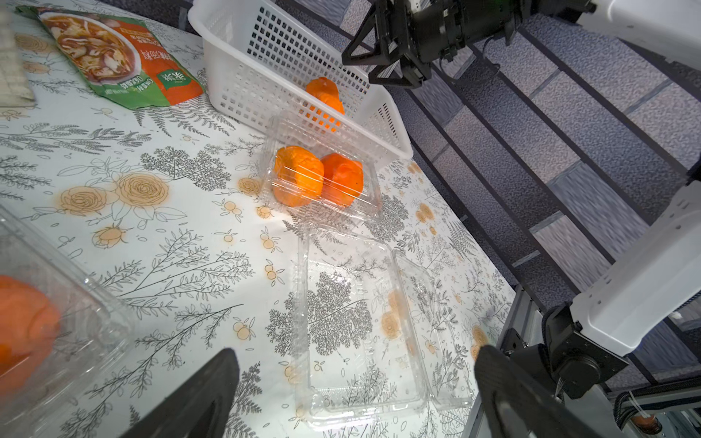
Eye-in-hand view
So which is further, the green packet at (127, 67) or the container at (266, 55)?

the container

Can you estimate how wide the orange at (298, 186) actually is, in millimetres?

about 57 millimetres

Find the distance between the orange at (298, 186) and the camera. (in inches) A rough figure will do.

about 12 inches

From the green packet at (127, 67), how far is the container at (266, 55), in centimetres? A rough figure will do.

about 25 centimetres

